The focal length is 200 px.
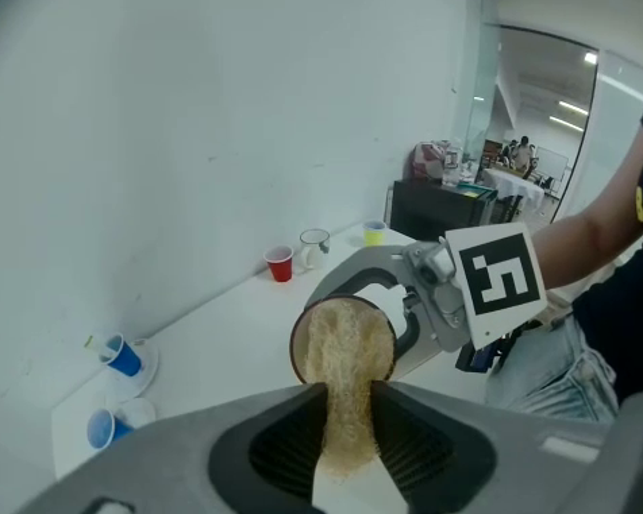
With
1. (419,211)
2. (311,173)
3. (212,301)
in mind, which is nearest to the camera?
(212,301)

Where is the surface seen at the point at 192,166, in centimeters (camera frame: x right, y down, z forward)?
(-26.3, -18.8, 38.0)

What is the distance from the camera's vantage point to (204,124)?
0.36 meters

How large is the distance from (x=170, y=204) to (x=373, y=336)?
0.46m

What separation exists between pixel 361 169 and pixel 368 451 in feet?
2.51

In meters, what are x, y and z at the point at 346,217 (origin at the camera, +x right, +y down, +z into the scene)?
(0.091, -0.147, 0.758)

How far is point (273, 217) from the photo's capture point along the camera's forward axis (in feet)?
1.84

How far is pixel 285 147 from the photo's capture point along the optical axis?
1.644 feet

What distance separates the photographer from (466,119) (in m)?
1.07

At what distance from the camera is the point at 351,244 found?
0.68 metres

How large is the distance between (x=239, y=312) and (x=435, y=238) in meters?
0.79

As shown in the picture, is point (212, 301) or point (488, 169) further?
point (488, 169)

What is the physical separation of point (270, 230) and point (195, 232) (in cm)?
19.7

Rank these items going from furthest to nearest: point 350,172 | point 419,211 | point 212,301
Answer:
point 419,211, point 350,172, point 212,301

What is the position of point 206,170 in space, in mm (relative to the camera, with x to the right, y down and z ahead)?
(-244, -186, 403)

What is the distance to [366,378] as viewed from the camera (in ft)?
0.31

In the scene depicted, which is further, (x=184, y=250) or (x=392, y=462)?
(x=184, y=250)

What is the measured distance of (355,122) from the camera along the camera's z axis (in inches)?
23.83

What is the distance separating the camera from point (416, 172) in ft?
2.92

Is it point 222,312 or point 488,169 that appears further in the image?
point 488,169

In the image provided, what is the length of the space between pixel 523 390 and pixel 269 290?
540mm

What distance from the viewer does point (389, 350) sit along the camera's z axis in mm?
103

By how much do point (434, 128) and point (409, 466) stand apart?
4.225 feet
